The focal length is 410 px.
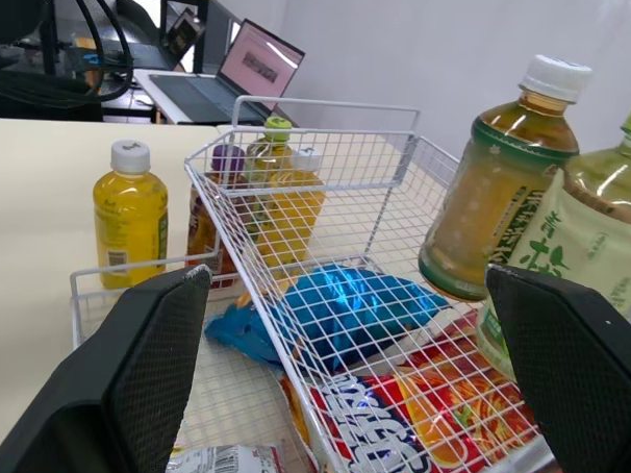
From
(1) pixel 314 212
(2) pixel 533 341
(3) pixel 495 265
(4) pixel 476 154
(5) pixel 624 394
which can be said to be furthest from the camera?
(1) pixel 314 212

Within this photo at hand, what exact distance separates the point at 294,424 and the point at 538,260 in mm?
227

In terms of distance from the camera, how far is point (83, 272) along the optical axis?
0.32 m

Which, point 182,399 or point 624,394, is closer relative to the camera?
point 624,394

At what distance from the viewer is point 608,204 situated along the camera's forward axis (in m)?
0.17

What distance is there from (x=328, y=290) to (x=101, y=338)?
0.27m

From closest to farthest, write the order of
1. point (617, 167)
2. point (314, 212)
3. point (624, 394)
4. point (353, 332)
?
1. point (624, 394)
2. point (617, 167)
3. point (353, 332)
4. point (314, 212)

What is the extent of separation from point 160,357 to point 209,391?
29.1 cm

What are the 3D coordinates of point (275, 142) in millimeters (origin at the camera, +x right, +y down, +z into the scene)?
(-43, -103, 447)

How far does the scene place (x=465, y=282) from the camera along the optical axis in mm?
269

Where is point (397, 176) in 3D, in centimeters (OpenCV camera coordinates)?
(8.1, -5.9, 40.3)

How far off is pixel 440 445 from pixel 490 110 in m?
0.21

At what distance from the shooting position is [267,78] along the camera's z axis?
3.779 ft

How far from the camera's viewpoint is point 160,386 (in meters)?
0.07

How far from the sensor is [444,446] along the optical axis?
10.15 inches

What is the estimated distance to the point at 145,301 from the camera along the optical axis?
0.07m

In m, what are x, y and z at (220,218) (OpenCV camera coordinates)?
(-0.058, -0.011, 0.249)

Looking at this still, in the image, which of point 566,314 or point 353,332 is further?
point 353,332

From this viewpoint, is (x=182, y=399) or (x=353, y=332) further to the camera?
(x=353, y=332)

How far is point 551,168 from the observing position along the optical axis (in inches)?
8.75

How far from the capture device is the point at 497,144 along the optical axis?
22.3 centimetres

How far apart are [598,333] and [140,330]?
2.94 inches

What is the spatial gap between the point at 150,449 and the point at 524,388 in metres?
0.08
